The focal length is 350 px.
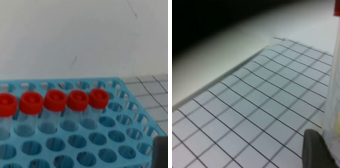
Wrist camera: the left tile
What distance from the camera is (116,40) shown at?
2.262 feet

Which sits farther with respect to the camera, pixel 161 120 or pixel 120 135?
pixel 161 120

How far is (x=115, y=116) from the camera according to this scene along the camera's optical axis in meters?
0.57

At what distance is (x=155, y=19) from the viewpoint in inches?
27.59

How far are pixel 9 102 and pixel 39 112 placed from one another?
0.04 meters

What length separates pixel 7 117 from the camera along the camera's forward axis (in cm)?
44.7

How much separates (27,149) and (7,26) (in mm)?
208

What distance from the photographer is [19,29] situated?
1.934ft

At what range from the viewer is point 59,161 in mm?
473

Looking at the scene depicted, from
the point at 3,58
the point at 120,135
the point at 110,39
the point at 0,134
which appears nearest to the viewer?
the point at 0,134

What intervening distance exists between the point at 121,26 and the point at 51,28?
0.14 metres

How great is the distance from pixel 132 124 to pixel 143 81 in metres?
0.23

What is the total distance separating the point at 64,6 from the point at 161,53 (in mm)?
278

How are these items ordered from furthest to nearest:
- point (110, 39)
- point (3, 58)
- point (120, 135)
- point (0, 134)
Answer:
point (110, 39)
point (3, 58)
point (120, 135)
point (0, 134)

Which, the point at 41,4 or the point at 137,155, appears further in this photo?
the point at 41,4

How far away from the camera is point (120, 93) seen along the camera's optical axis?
63.0 cm

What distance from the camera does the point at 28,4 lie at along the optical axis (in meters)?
0.57

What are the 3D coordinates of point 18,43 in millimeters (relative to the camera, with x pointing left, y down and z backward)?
(110, -69, -603)

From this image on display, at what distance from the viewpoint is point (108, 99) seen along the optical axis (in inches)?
19.40

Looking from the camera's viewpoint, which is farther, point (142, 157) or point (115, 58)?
point (115, 58)

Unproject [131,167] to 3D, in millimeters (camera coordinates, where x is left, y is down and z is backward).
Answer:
(-70, 121, -514)

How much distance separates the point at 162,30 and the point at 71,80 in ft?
0.77

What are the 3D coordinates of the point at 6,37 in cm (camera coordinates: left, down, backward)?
(12.6, -7.6, -58.9)
